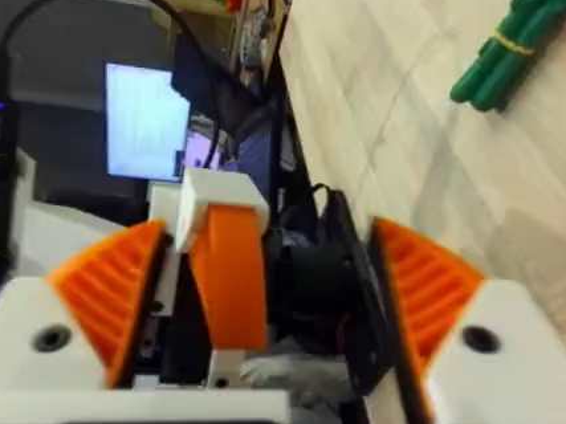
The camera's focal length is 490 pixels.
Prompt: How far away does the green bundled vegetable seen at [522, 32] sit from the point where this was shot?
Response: 10.1 inches

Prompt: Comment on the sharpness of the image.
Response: The image is soft and blurry overall, especially around the gripper fingers.

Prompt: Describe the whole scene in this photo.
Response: A gripper with white and orange ribbed fingers is held over the edge of a light wood surface. A green bundle tied with a yellowish band lies on the wood. Beyond the edge is a cluttered, darker area with a bright screen and some black and white equipment.

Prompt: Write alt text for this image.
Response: A white and orange gripper beside a light wooden surface with a banded green bundle on it.

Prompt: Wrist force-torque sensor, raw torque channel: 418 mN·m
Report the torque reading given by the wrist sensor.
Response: 418 mN·m

